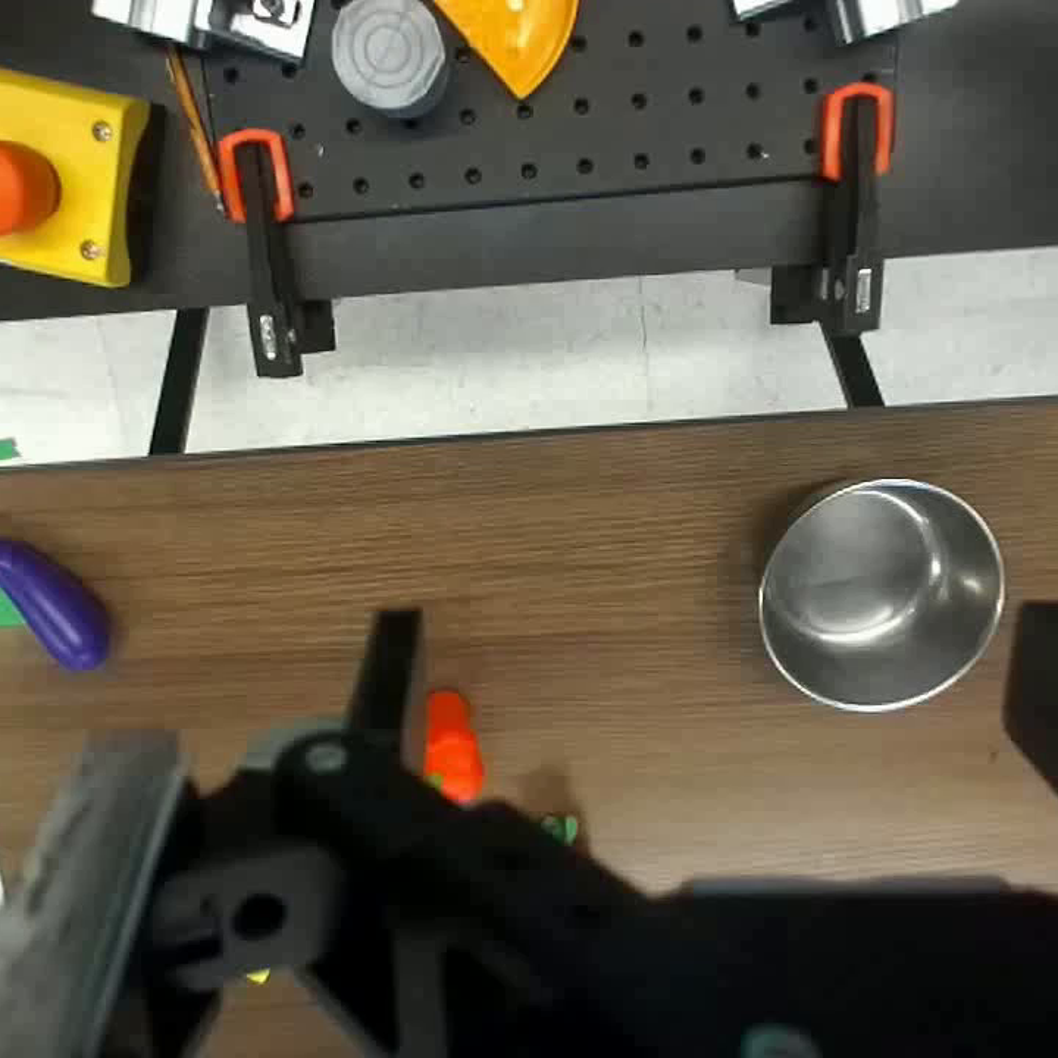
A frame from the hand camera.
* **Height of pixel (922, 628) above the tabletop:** 0.02 m
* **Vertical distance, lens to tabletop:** 0.53 m
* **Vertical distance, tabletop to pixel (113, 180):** 0.03 m
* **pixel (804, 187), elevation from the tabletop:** 0.00 m
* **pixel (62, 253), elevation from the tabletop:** 0.03 m
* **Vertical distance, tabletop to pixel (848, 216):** 0.03 m
